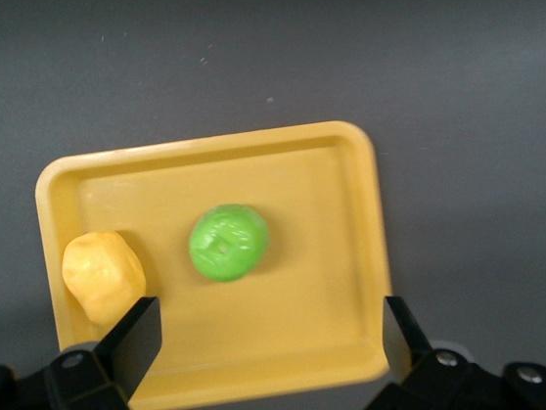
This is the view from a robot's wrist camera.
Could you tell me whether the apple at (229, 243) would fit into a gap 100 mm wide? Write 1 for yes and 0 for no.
1
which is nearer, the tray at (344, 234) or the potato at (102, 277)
The potato
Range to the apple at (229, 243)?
About 33.4 cm
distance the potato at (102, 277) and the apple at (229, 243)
About 12.4 cm
